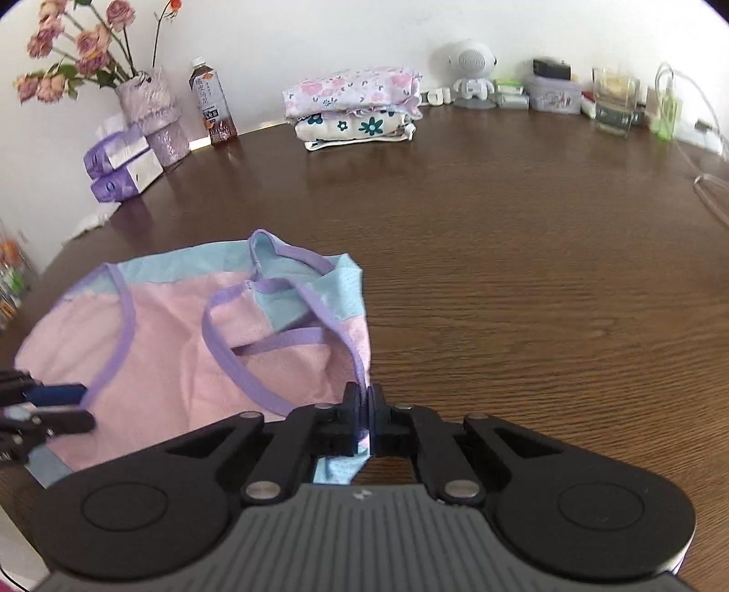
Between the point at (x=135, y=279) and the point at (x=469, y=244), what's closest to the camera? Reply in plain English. Weighing the point at (x=135, y=279) against the point at (x=469, y=244) for camera distance, the nearer is the point at (x=469, y=244).
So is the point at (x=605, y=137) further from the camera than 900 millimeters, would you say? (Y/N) N
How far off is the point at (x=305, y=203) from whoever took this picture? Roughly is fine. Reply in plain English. The camera is separated from the point at (x=305, y=203) by 346 millimeters.
